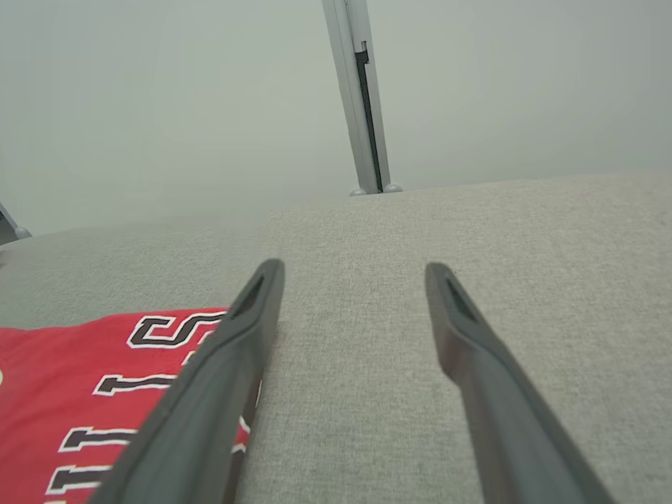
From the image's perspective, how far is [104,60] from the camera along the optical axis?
69.4 cm

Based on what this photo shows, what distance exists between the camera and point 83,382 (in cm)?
20.5

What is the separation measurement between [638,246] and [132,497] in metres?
0.317

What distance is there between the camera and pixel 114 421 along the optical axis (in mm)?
183

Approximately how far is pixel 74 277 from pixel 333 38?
50.6 cm

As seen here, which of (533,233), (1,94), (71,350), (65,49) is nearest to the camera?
(71,350)

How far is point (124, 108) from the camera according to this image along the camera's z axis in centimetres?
74.3

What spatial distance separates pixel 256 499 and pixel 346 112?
0.613m

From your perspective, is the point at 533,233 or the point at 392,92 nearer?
the point at 533,233

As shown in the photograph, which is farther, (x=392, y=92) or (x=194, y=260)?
(x=392, y=92)

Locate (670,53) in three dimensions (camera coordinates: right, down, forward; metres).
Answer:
(0.506, -0.302, 0.489)

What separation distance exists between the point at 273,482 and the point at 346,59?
617 millimetres

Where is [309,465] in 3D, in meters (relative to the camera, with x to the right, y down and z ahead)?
(-0.013, 0.102, 0.171)

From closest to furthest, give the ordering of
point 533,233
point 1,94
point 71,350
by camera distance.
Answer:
1. point 71,350
2. point 533,233
3. point 1,94

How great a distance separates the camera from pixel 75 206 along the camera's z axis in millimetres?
933

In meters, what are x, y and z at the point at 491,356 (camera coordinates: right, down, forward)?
(0.032, 0.022, 0.072)

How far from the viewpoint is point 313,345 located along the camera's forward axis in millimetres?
230

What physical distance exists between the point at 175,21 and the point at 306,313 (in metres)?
0.629

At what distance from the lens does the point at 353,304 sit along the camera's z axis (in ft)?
0.824

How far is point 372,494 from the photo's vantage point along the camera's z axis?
156mm

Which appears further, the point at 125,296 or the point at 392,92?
the point at 392,92

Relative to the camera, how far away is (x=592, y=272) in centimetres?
23.0

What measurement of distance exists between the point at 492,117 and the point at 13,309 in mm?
699
